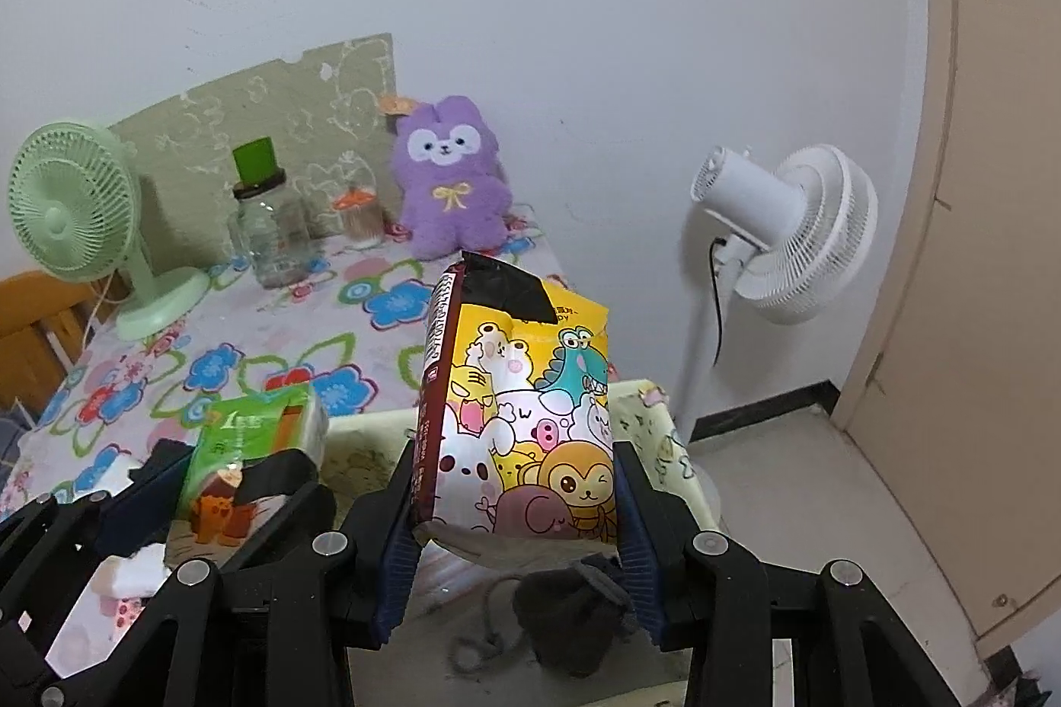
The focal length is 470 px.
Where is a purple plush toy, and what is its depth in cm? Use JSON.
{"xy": [451, 180], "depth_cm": 53.1}
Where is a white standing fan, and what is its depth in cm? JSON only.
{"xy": [790, 233], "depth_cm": 56.9}
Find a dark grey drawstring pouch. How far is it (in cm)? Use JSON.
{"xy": [569, 614], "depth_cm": 18.3}
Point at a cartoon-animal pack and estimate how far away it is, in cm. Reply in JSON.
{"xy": [523, 416], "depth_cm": 10.1}
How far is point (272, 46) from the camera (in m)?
0.483
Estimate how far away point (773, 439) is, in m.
1.161
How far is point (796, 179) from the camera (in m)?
0.579
